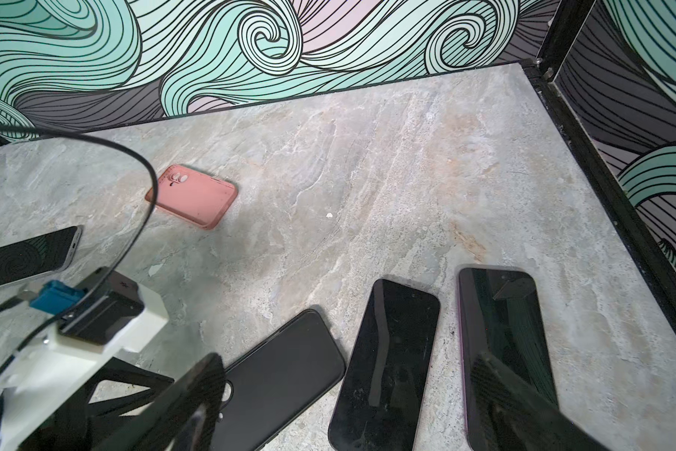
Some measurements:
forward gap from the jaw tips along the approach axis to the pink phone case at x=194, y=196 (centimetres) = 31.3
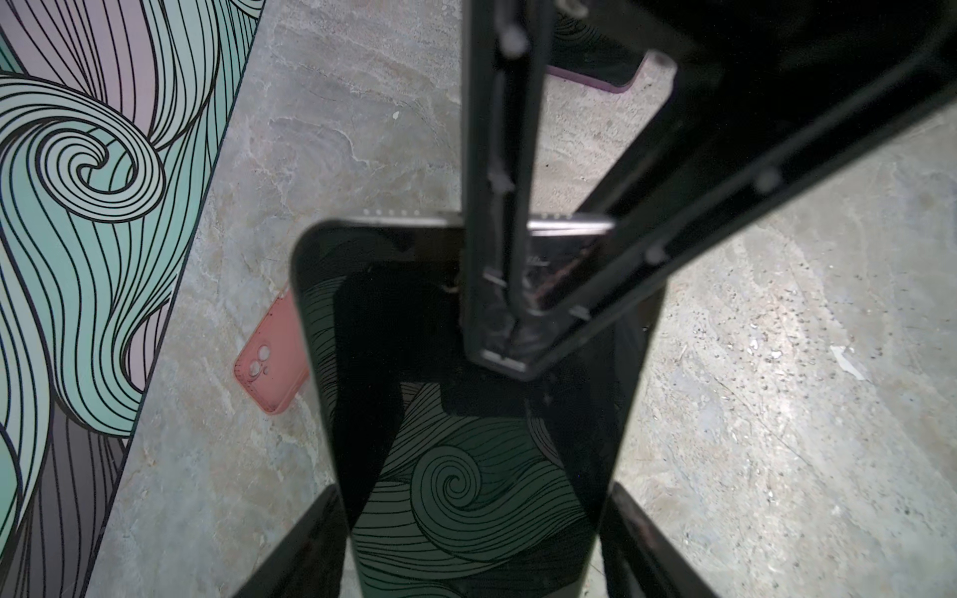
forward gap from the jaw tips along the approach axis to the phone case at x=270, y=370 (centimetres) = 21.6
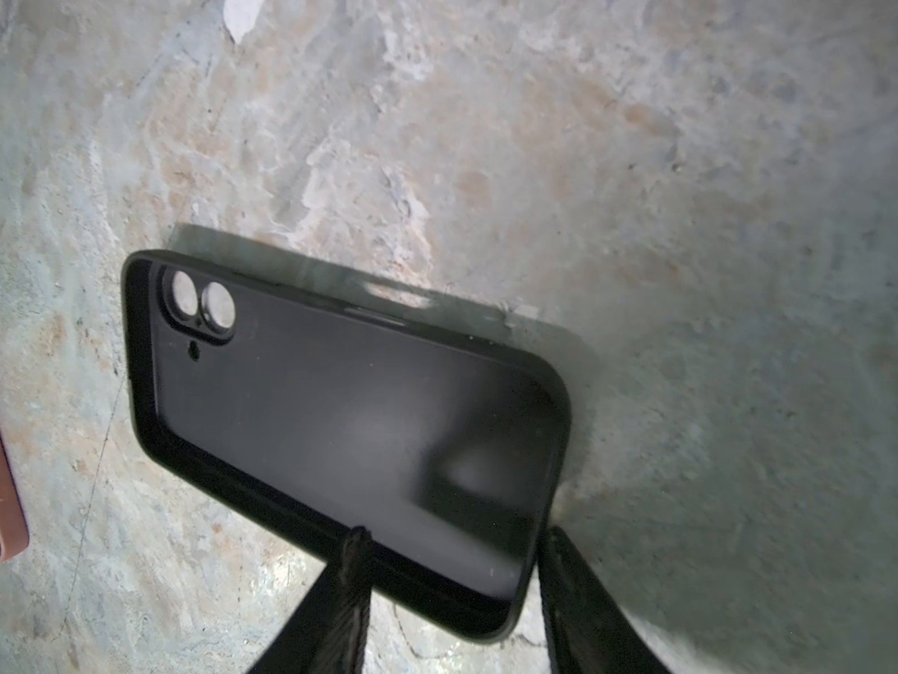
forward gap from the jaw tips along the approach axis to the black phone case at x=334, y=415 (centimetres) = 3.0
